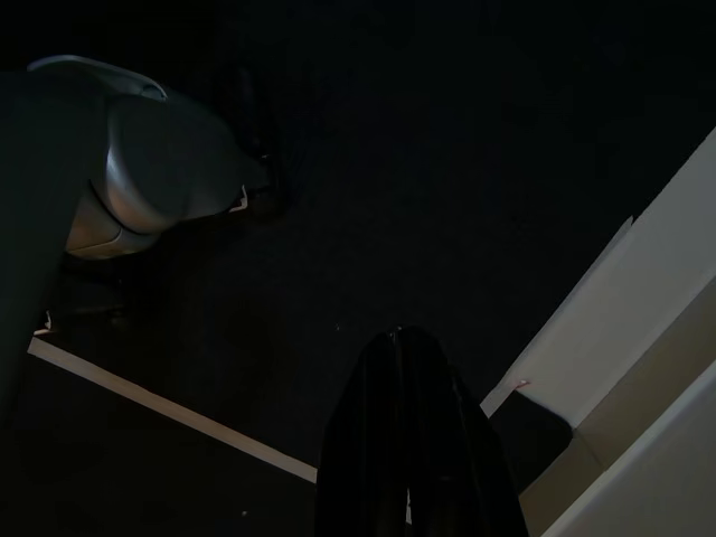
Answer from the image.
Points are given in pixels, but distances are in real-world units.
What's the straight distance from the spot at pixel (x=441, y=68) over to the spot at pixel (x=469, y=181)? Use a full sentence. The estimated distance from the spot at pixel (x=469, y=181) to the spot at pixel (x=441, y=68) is 146 mm.
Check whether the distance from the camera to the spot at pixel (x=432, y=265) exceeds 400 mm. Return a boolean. True
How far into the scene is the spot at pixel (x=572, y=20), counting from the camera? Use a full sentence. Along the camera's viewing axis, the spot at pixel (x=572, y=20) is 556 mm out.
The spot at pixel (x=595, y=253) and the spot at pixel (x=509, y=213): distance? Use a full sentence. The vector from the spot at pixel (x=595, y=253) to the spot at pixel (x=509, y=213) has a length of 138 mm.
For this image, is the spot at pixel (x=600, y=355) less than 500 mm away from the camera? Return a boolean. False
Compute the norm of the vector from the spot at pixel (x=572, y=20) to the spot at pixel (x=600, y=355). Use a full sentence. The actual distance between the spot at pixel (x=572, y=20) and the spot at pixel (x=600, y=355) is close to 460 mm.
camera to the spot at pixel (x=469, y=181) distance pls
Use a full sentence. From the look of it, the spot at pixel (x=469, y=181) is 602 mm from the camera.
